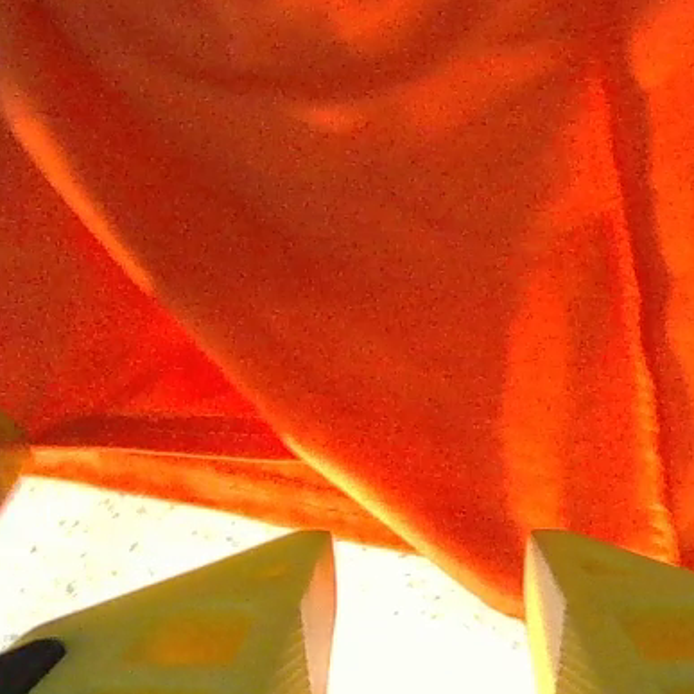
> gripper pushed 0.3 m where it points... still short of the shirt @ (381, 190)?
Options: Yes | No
No
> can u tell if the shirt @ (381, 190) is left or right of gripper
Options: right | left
left
